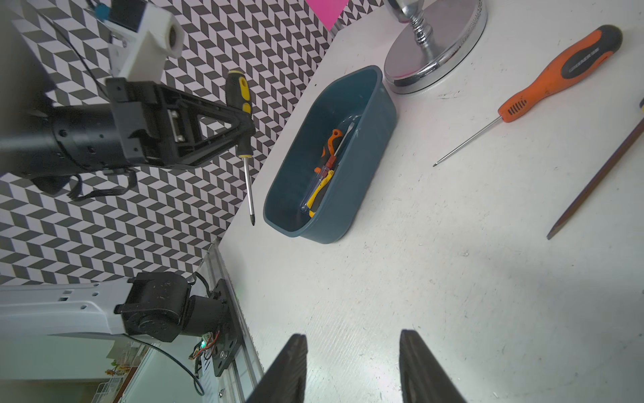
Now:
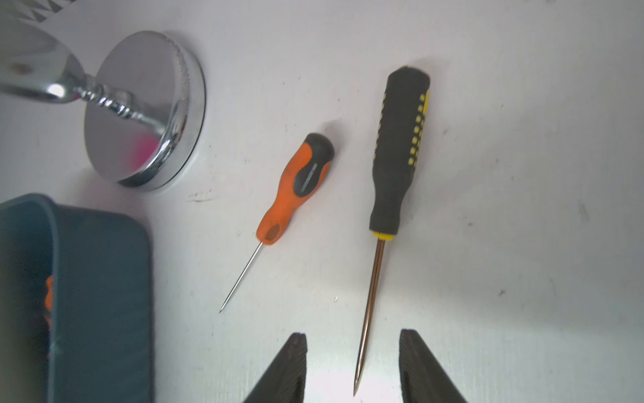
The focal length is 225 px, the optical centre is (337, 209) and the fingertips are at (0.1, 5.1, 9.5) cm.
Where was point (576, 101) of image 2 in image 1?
out of view
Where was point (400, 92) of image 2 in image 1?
out of view
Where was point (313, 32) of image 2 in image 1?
out of view
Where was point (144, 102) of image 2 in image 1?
[433, 38]
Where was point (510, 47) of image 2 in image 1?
out of view
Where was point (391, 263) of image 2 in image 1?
out of view
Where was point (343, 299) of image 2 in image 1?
[566, 169]
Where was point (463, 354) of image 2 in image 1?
out of view
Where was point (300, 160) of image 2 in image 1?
[584, 42]
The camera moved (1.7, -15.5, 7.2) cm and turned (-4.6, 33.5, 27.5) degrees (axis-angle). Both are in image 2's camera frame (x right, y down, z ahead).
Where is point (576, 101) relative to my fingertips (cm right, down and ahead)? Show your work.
In image 1: out of view, so can't triangulate
Depth: about 12.2 cm
Right of the camera: about 13.0 cm
Down from the camera: about -5.6 cm
Offset = (right, down, depth) - fingertips = (13.0, -5.6, 12.2) - (0.1, 5.1, 9.5) = (12.9, -10.7, 2.7) cm
Is that point where the fingertips would close? no
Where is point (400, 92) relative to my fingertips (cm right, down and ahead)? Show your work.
In image 1: out of view, so can't triangulate
Depth: about 12.7 cm
Right of the camera: about 3.6 cm
Down from the camera: about -6.2 cm
Offset = (right, down, depth) - fingertips = (3.6, -6.2, 12.7) - (0.1, 5.1, 9.5) = (3.5, -11.3, 3.2) cm
Is that point where the fingertips would close? no
